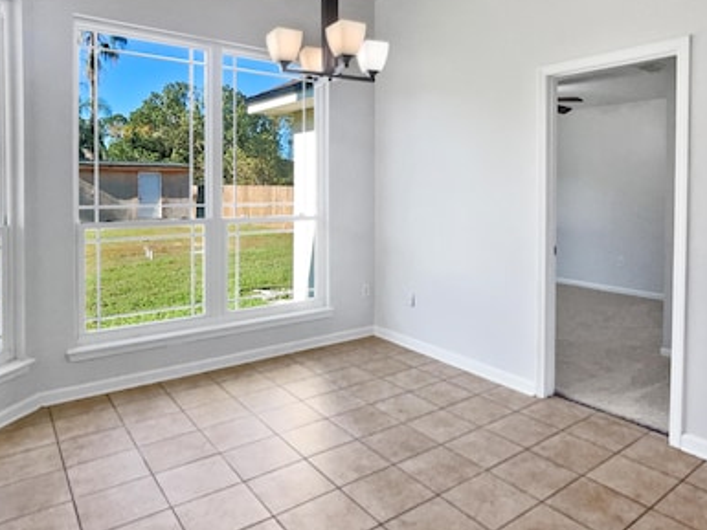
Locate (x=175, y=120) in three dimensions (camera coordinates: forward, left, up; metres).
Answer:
(4.07, 1.27, 1.05)

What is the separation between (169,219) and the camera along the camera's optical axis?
4.09 metres

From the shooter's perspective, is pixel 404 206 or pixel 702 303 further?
pixel 404 206

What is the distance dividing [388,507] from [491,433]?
931mm

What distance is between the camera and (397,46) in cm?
460

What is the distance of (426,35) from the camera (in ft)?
14.1

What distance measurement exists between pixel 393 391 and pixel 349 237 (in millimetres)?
1674

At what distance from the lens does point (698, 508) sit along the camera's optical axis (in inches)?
88.0

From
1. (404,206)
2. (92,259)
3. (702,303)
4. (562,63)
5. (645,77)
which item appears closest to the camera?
(702,303)

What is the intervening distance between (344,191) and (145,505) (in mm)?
3047

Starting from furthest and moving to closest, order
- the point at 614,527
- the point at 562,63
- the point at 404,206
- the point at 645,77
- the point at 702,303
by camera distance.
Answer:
the point at 645,77 > the point at 404,206 > the point at 562,63 > the point at 702,303 > the point at 614,527

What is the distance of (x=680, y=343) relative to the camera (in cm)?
275

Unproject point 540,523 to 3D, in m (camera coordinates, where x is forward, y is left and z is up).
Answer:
(2.19, -0.78, -1.07)

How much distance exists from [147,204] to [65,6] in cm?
130

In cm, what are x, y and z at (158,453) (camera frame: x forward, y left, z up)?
(297, 101, -99)

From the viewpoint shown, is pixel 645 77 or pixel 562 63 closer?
pixel 562 63

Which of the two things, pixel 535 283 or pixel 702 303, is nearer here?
pixel 702 303

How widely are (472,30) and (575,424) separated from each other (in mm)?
2805

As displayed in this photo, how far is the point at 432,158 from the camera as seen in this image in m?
4.35

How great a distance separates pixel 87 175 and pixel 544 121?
303cm

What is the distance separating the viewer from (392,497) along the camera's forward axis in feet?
8.01

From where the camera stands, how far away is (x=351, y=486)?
255cm

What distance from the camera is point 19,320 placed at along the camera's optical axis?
11.5ft
